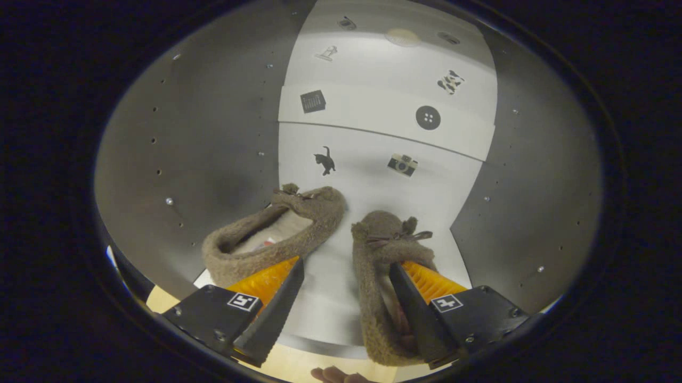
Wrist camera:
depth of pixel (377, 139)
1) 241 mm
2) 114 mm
1
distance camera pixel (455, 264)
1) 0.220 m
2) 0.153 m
1
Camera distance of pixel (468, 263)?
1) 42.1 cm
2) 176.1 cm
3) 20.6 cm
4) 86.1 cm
3
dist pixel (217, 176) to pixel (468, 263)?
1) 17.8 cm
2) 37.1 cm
2
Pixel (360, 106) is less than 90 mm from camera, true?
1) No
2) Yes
1
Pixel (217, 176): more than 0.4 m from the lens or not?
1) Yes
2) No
2
